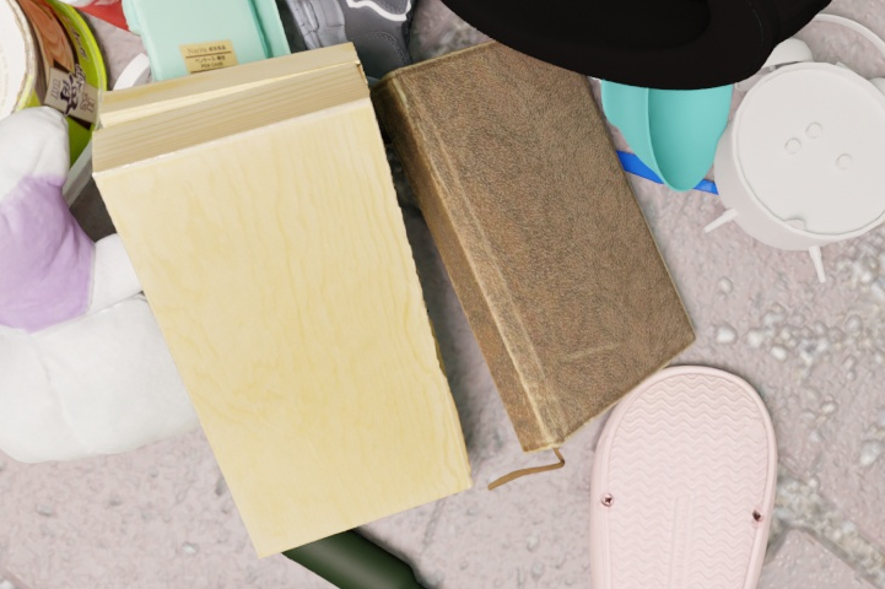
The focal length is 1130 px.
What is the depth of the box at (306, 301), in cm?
57.6
